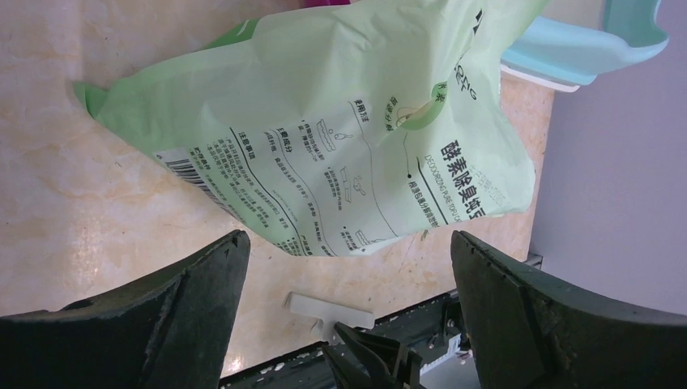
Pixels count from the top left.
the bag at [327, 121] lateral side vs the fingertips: left
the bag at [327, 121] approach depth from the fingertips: 8cm
